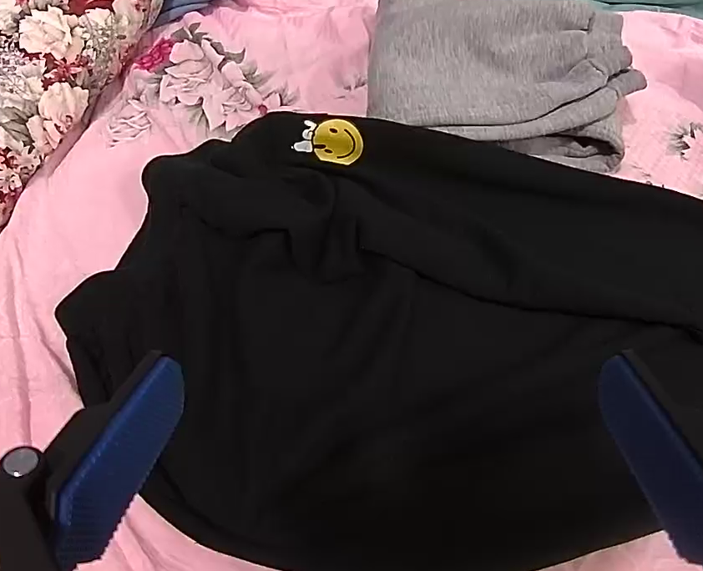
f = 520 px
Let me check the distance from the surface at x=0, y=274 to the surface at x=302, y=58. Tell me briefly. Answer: roughly 38.2 centimeters
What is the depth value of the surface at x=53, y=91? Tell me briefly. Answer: Estimated at 42.8 centimeters.
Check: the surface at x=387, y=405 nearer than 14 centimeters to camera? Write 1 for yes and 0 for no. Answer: 0
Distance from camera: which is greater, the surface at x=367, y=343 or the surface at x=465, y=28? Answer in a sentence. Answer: The surface at x=465, y=28 lies farther out.
